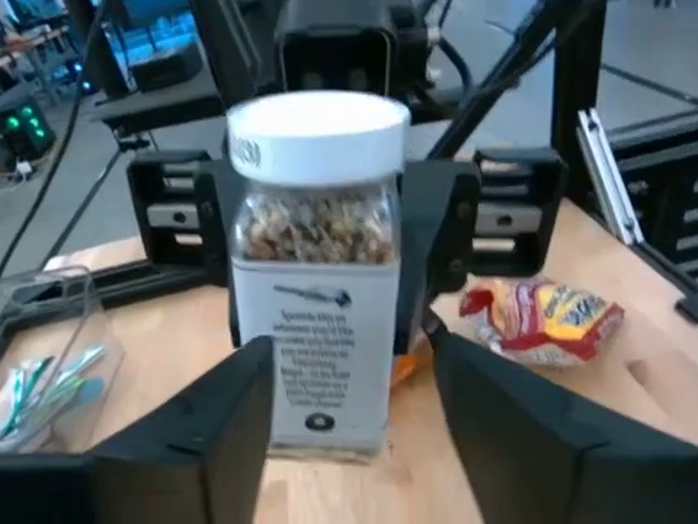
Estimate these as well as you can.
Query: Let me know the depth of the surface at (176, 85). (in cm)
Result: 88.1 cm.
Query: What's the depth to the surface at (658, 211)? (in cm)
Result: 62.0 cm.
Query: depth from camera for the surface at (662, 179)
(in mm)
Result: 601 mm.
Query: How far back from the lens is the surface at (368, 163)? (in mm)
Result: 104 mm.
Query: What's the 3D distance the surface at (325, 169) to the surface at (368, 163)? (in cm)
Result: 1.0 cm.
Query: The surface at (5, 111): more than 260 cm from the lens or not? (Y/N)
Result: Y.
